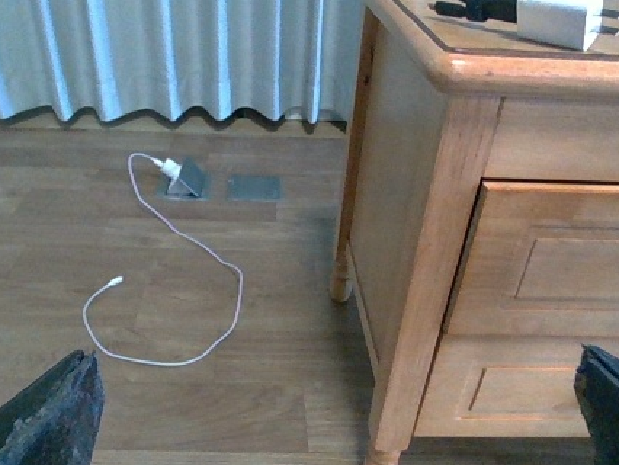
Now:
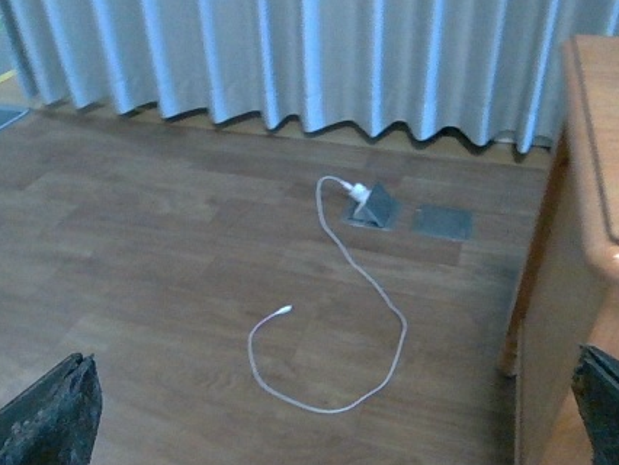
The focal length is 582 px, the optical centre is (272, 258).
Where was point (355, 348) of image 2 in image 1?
[195, 304]
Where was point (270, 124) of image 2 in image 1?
[64, 115]
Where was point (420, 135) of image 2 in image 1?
[219, 115]
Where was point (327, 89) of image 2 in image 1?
[120, 75]
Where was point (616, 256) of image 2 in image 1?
[453, 62]
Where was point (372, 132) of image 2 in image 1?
[172, 117]
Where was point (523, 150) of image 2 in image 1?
[313, 120]
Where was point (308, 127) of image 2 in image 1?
[105, 115]
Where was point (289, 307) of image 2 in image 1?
[120, 278]
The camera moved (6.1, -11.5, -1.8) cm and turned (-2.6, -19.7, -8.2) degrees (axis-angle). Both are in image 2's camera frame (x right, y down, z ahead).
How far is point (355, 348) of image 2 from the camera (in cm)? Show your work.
In image 1: (195, 304)
Lens distortion: small
Without the rotation = (195, 304) rotated by (2.6, 19.7, 8.2) degrees = (393, 281)
Disparity in y = 281 - 348 = -67 px
Pixels from centre = 281 - 258 = 23 px
Depth = (focal length · move down - pixels from centre · move ahead) / disparity = (582 · (-11.5) - 23 · (-1.8)) / (-67) = (-6693 - (-41.4)) / (-67) = -6651.6 / (-67) = 99.3 cm
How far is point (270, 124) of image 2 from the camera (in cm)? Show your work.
In image 1: (64, 115)
Lens distortion: small
Without the rotation = (64, 115) rotated by (2.6, 19.7, 8.2) degrees = (294, 82)
Disparity in y = 82 - 124 = -42 px
Pixels from centre = 82 - 258 = -176 px
Depth = (focal length · move down - pixels from centre · move ahead) / disparity = (582 · (-11.5) - (-176) · (-1.8)) / (-42) = (-6693 - 316.8) / (-42) = -7009.8 / (-42) = 166.9 cm
